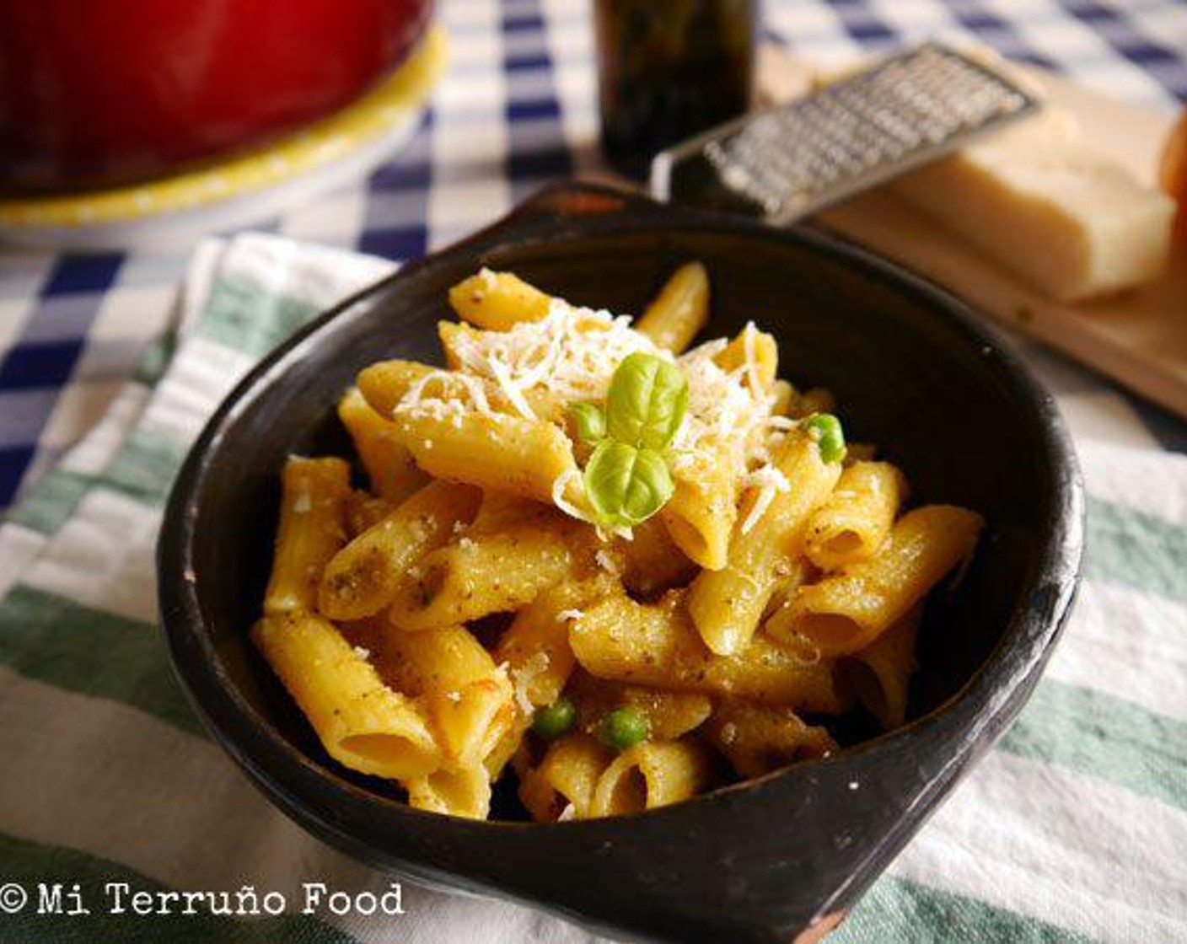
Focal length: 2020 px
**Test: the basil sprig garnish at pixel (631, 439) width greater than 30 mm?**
No

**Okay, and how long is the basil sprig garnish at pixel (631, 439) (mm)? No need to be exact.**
31 mm

